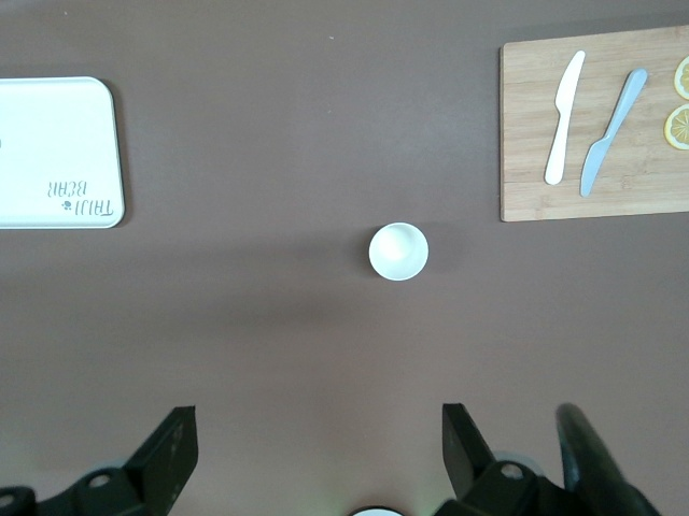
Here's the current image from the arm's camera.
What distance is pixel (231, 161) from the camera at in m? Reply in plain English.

The depth is 0.617 m.

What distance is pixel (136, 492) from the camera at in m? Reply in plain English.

The depth is 0.106 m.

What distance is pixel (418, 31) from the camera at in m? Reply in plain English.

The depth is 0.565 m.

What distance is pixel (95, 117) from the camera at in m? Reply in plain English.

The depth is 0.612 m.

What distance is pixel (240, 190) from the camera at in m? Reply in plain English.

The depth is 0.625 m.

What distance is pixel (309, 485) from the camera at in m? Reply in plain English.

The depth is 0.716 m.

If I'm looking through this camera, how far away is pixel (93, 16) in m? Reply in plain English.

Roughly 0.589 m from the viewpoint.

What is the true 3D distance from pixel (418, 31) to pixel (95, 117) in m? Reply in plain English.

About 0.483 m, straight-line.

